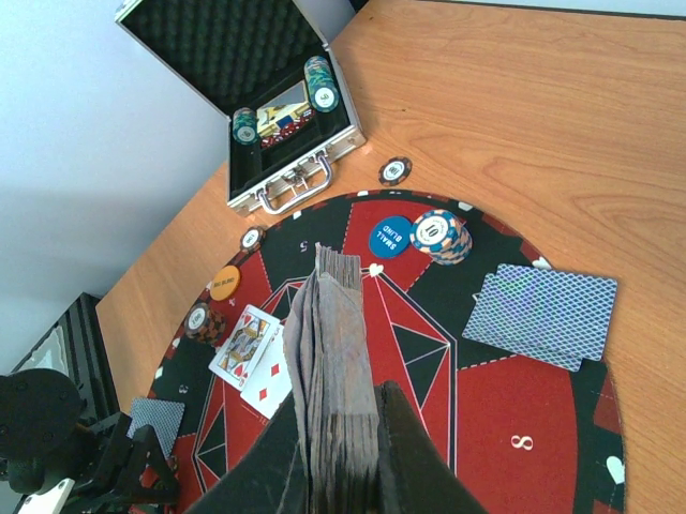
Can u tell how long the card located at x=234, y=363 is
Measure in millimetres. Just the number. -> 84
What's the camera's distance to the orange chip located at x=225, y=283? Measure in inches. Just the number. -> 21.1
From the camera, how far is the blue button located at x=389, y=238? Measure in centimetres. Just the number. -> 42.9
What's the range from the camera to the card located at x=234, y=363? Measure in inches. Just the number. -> 18.2
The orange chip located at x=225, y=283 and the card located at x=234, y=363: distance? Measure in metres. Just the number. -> 0.116
